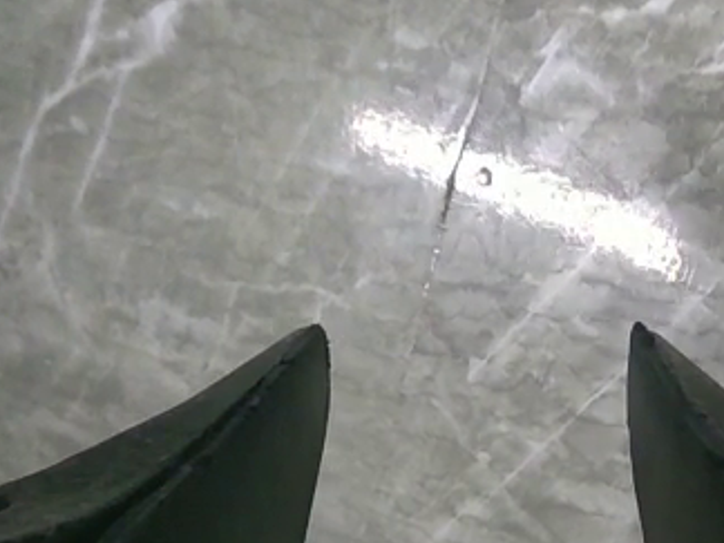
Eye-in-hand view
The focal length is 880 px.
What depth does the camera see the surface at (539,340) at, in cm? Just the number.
24
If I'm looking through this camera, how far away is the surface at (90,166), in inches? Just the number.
13
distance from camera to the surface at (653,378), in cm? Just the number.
12
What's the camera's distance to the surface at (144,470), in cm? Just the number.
9
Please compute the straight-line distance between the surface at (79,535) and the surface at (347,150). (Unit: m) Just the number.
0.20
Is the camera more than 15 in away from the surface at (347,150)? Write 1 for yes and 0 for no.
0
